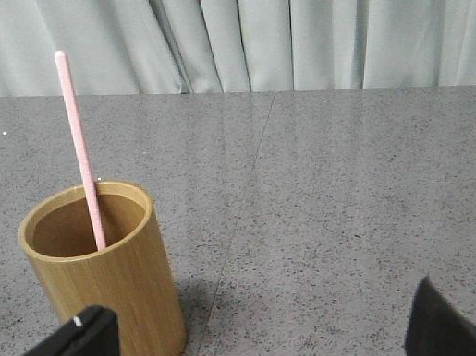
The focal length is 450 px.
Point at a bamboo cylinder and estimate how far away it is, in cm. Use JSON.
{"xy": [126, 277], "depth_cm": 27.5}
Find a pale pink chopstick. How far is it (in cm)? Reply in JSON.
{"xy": [62, 62], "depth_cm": 29.4}
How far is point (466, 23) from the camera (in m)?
0.64
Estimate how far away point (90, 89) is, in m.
0.80
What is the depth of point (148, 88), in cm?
78.3
